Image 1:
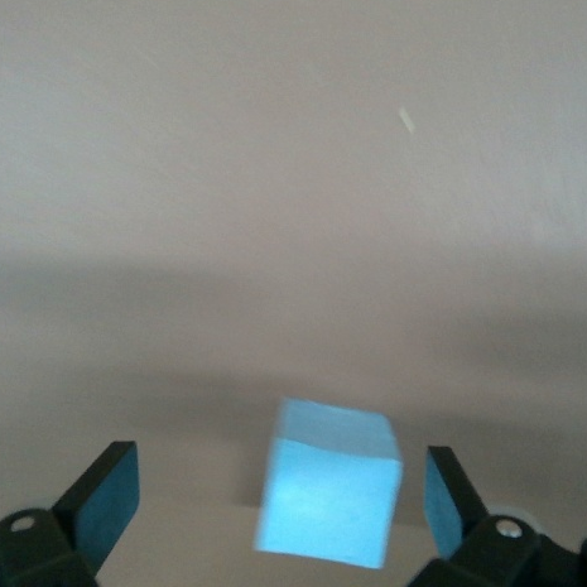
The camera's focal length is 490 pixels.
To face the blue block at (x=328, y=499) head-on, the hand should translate 1.7 centimeters to the right and 2.5 centimeters down.
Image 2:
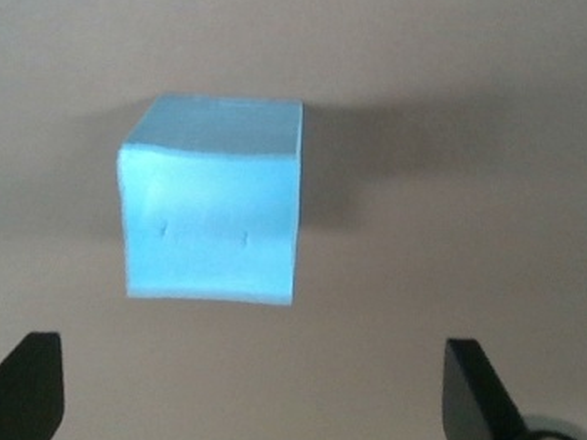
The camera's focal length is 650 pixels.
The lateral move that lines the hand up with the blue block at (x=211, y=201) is 1.8 centimeters to the left.
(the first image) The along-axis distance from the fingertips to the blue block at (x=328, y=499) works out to 3.1 centimeters.
